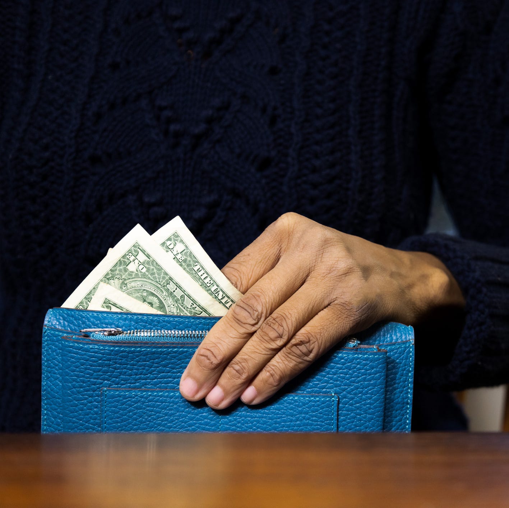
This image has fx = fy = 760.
Q: I want to know how far the wallet front pocket is from the camera.
A: 16.9 in
Q: What's the physical length of the blue leather wallet?
A: 8.2 in
Q: Need to know how long the wallet front pocket is before moving on.
A: 5.2 in
